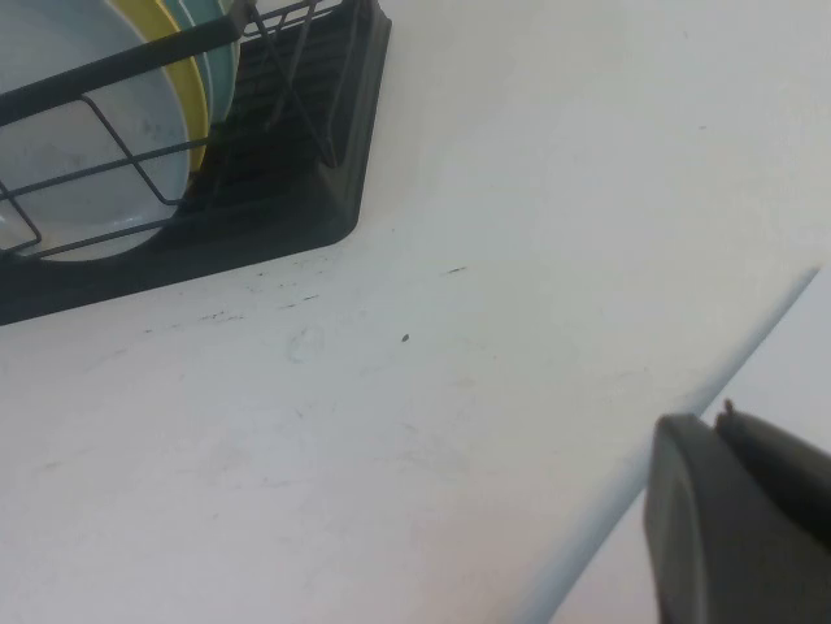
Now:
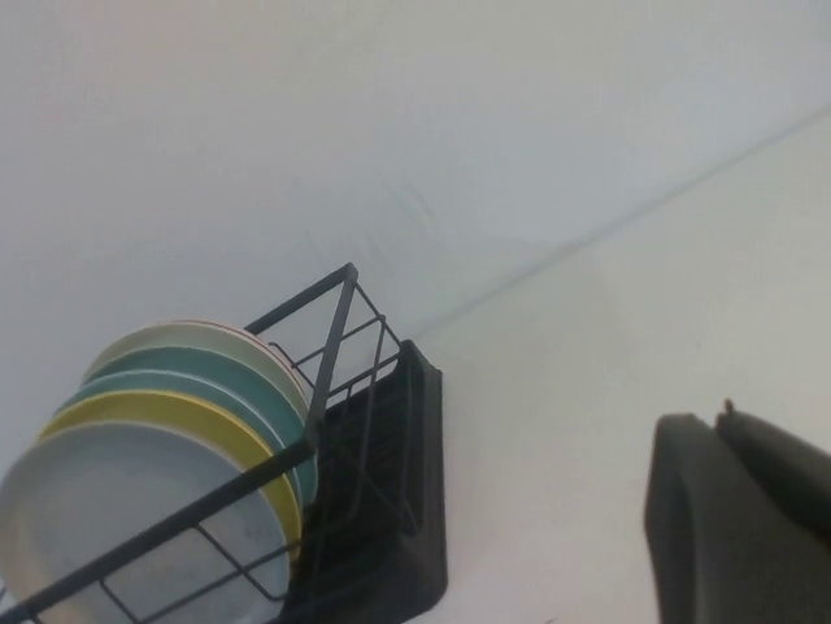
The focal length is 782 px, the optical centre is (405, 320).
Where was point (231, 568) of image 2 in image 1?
[120, 155]
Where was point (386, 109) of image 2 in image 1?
out of view
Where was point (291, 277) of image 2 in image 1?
out of view
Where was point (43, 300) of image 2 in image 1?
out of view
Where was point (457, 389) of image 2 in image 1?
[405, 44]
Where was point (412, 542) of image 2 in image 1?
[328, 173]
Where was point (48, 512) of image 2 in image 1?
out of view
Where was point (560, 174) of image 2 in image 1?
out of view
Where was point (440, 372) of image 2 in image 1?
[390, 22]
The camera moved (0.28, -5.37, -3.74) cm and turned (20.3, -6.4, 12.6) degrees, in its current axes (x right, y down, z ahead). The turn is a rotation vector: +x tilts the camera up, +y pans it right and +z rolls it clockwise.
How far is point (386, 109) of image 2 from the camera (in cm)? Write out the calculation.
Match in image 1: out of view, so can't triangulate
Estimated depth: about 72.0 cm
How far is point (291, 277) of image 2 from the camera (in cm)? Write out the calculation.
Match in image 1: out of view, so can't triangulate
Estimated depth: about 79.5 cm
